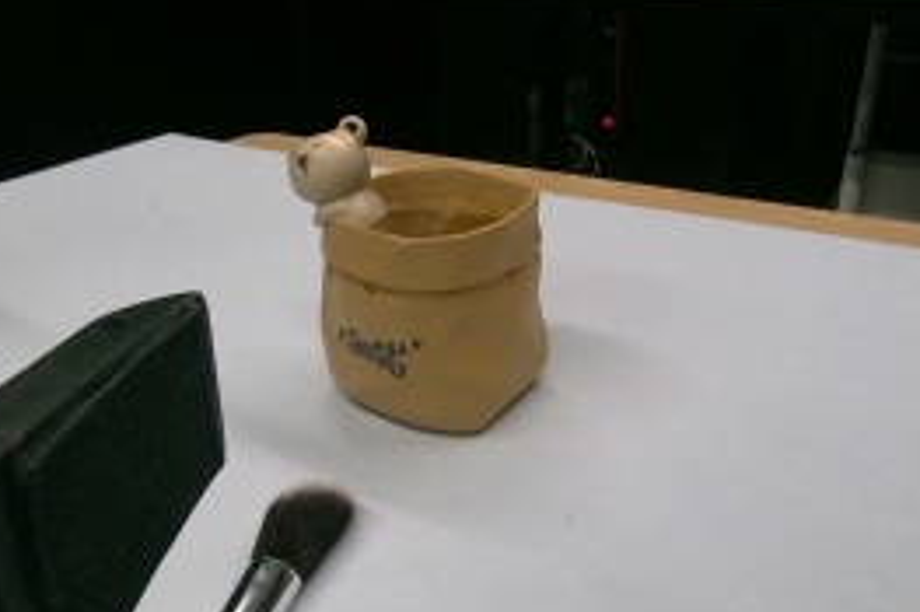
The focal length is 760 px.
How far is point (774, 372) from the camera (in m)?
0.298
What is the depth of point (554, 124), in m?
1.954
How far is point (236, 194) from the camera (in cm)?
52.9
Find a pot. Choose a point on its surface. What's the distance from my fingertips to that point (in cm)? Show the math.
Where the fingertips would meet: pixel (576, 334), depth ≈ 11.2 cm
Pot: pixel (432, 306), depth ≈ 24.5 cm
Forward = object depth - fingertip depth = 24.5 - 11.2 = 13.3 cm
Right of the fingertips ≈ -3.6 cm
Down from the fingertips ≈ -0.1 cm
Distance = sqrt(forward^2 + right^2 + down^2) = sqrt(13.3^2 + (-3.6)^2 + (-0.1)^2) = 13.8 cm
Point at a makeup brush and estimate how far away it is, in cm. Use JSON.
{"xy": [274, 568], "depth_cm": 20.3}
